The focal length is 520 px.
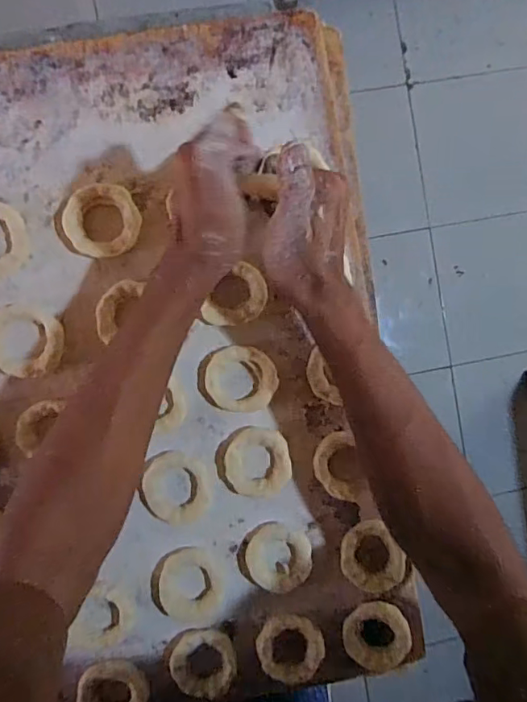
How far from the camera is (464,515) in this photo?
1.205ft

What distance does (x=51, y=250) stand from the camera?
0.446 meters

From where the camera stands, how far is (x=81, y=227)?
439 mm

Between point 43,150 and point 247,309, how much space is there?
0.221 meters

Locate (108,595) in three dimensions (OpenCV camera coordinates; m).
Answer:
(-0.139, 0.219, 0.464)

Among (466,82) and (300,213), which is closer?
(300,213)

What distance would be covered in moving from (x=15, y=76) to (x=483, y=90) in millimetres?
1388

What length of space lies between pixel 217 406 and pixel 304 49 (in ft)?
1.065

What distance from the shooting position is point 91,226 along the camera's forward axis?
440 millimetres

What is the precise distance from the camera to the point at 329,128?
1.511 ft

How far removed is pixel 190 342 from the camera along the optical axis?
1.506ft

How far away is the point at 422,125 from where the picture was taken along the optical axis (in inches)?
56.22

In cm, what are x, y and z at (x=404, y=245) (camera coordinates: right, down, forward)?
(38.5, -28.6, 140.8)

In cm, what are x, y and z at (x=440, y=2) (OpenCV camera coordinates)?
(48.2, -95.0, 141.1)

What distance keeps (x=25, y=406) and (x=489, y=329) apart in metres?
1.347

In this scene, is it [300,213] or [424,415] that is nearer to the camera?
[300,213]

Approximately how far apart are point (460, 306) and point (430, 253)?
177mm

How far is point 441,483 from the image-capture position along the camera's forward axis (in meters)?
0.371

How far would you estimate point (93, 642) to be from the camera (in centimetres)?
46.8

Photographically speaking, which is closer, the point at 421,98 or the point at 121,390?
the point at 121,390

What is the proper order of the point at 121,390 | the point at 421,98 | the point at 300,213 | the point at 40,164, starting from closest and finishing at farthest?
the point at 300,213 < the point at 121,390 < the point at 40,164 < the point at 421,98

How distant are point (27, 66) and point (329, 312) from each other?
0.334 meters

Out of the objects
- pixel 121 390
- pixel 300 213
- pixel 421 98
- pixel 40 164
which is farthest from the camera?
pixel 421 98
